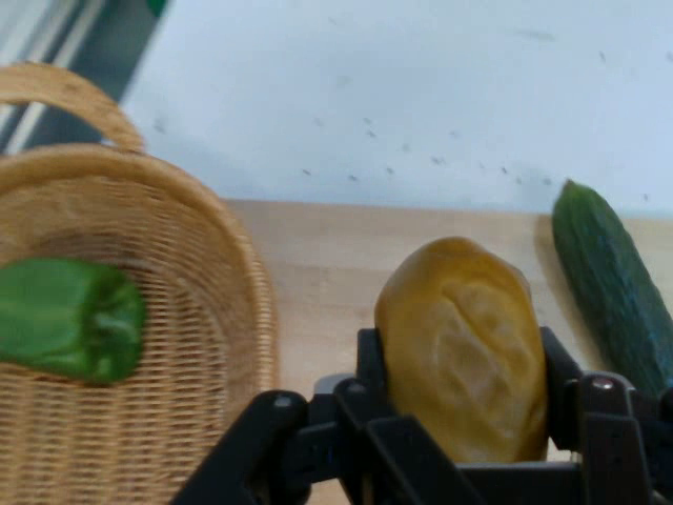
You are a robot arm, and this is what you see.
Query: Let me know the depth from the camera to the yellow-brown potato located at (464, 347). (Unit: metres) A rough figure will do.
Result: 0.15 metres, roughly.
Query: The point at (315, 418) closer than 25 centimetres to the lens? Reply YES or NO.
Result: YES
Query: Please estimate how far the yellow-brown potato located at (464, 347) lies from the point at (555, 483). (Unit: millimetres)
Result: Around 48 millimetres.
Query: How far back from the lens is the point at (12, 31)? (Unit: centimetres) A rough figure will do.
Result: The point at (12, 31) sits about 54 centimetres away.
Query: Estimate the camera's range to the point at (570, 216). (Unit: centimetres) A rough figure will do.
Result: That's 35 centimetres.
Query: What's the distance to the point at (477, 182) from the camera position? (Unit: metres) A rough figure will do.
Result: Roughly 0.42 metres from the viewpoint.
